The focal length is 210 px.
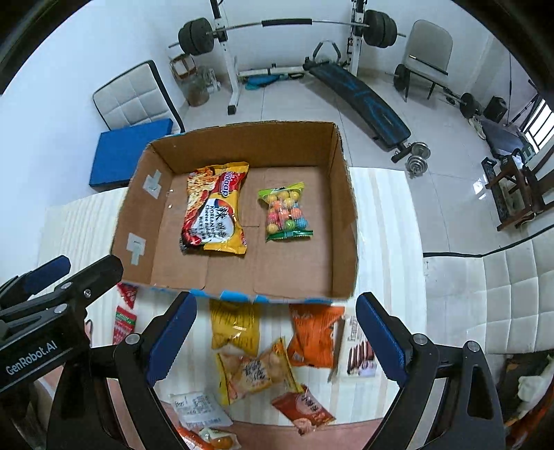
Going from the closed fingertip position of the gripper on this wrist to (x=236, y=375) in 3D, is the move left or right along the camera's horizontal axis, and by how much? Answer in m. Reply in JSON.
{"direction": "left", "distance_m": 0.058}

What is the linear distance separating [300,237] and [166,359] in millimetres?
294

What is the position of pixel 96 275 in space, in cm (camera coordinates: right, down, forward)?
(-10.4, 2.4, 9.0)

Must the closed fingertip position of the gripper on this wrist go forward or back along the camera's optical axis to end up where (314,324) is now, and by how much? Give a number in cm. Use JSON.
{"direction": "forward", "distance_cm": 15.1}

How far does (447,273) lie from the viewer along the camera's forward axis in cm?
55.7

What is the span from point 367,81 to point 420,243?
2054 mm

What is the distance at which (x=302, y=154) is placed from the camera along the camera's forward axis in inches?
14.11

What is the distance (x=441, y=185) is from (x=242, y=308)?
5.090 ft

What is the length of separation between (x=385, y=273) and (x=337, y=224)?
4.81 inches

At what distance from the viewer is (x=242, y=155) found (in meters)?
0.368

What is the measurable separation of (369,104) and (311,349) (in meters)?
1.570

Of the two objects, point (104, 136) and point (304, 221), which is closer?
point (304, 221)

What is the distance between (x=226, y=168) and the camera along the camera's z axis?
380 mm

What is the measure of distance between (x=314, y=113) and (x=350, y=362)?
1.650 metres

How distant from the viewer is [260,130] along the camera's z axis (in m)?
0.310

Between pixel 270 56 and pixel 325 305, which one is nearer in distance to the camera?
pixel 325 305

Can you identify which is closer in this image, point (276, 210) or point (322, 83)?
point (276, 210)

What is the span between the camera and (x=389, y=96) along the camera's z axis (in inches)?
57.22

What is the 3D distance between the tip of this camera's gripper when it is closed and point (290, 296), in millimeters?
197

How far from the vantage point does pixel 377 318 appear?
83 millimetres

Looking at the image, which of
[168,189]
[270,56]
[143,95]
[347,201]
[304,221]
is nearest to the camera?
[347,201]

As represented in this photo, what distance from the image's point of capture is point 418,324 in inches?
11.14

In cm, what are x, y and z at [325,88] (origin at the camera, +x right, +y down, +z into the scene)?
(45.7, -130.7, 154.3)

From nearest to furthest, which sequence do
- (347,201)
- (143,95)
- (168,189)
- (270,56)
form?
(347,201) → (168,189) → (143,95) → (270,56)

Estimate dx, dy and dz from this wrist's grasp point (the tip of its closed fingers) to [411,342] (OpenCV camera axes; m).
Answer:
(0.053, 0.006, -0.065)

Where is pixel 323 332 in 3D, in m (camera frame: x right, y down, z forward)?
(0.070, 0.138, 0.275)

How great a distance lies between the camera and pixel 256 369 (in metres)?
0.256
